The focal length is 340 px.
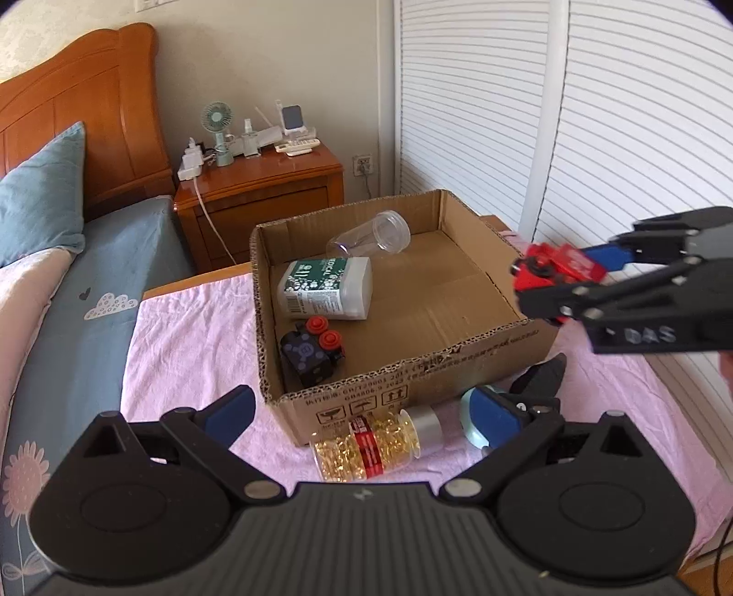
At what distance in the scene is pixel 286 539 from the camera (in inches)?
1.80

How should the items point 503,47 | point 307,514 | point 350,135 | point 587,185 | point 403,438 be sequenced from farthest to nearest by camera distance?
1. point 350,135
2. point 503,47
3. point 587,185
4. point 403,438
5. point 307,514

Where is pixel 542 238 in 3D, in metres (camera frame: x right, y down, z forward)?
(0.389, -0.148, 0.653)

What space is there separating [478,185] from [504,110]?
0.246m

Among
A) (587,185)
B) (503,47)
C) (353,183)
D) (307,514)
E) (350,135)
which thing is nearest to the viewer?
(307,514)

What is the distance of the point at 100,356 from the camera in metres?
0.440

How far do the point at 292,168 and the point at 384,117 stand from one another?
0.558 meters

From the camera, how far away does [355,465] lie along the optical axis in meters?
0.216

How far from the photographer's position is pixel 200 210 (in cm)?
80.9

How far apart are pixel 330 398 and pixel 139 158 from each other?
1015mm

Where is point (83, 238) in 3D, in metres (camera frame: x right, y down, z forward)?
(-0.739, -0.184, 0.668)

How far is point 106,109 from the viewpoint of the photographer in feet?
2.221

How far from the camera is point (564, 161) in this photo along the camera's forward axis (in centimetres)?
52.3

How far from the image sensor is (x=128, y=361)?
0.330 meters

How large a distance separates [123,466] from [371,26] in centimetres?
138.1

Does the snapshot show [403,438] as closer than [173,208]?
Yes

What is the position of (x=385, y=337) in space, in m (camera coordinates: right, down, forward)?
(0.022, 0.028, 0.321)

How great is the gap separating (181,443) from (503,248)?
336 millimetres

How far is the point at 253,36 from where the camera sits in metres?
0.842

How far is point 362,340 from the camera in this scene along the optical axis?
320 mm

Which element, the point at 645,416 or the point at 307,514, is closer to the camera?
the point at 307,514

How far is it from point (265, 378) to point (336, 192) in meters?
0.810

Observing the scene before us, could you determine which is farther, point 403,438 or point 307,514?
point 403,438
